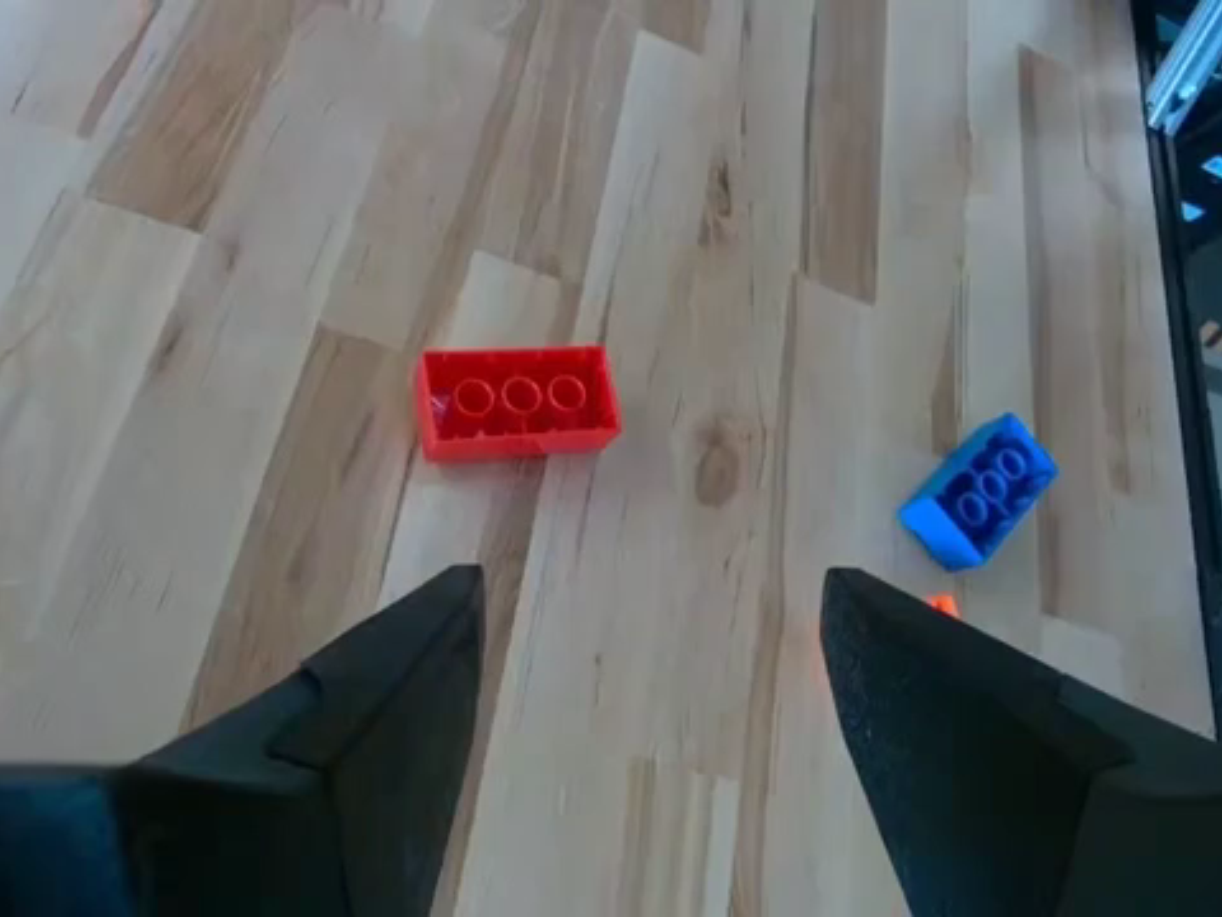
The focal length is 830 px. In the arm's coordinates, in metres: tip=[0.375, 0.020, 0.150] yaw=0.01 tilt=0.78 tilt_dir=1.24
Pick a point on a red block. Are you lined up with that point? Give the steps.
Red block: pixel (510, 403)
Where the gripper would land, going straight down: (457, 713)
Offset right in the image ~ 0.009 m
Offset up in the image ~ 0.099 m
Image right, in the arm's axes = (cos(yaw), sin(yaw)) = (cos(0.01), sin(0.01)) = (1.000, 0.010)
Image up, in the arm's axes = (-sin(yaw), cos(yaw)) = (-0.010, 1.000)
Move = offset right * image right + offset up * image up = 0.009 * (1.000, 0.010) + 0.099 * (-0.010, 1.000) = (0.008, 0.099) m
Goal = tip + move = (0.375, 0.020) + (0.008, 0.099) = (0.383, 0.119) m
Length of the move = sqrt(0.008**2 + 0.099**2) = 0.099 m
Lined up (within 0.02 m)? 0.099 >= 0.02, so no
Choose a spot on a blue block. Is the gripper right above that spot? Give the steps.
Blue block: pixel (968, 508)
Where the gripper would land, going straight down: (457, 713)
Offset right in the image ~ 0.197 m
Offset up in the image ~ 0.082 m
Image right, in the arm's axes = (cos(yaw), sin(yaw)) = (cos(0.01), sin(0.01)) = (1.000, 0.010)
Image up, in the arm's axes = (-sin(yaw), cos(yaw)) = (-0.010, 1.000)
Move = offset right * image right + offset up * image up = 0.197 * (1.000, 0.010) + 0.082 * (-0.010, 1.000) = (0.196, 0.084) m
Goal = tip + move = (0.375, 0.020) + (0.196, 0.084) = (0.571, 0.104) m
Length of the move = sqrt(0.196**2 + 0.084**2) = 0.213 m
Lined up (within 0.02 m)? 0.213 >= 0.02, so no
